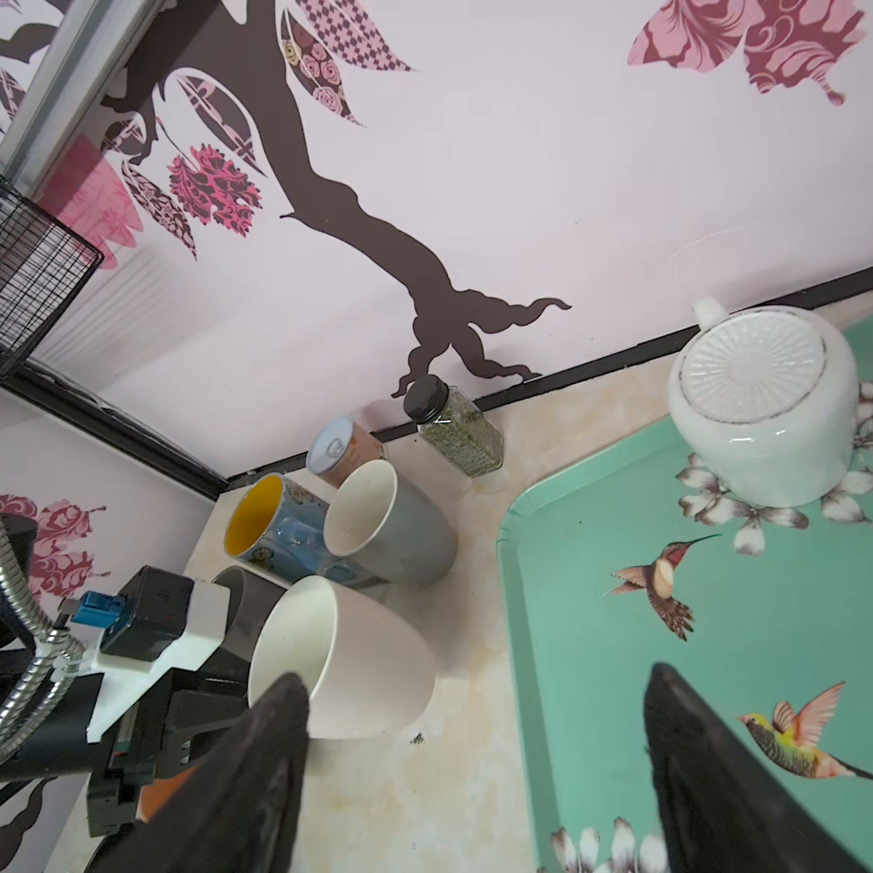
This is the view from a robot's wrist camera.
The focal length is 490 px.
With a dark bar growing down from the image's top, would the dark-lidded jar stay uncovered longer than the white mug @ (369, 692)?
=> no
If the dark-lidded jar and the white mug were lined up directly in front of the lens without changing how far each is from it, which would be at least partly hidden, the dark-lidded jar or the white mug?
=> the dark-lidded jar
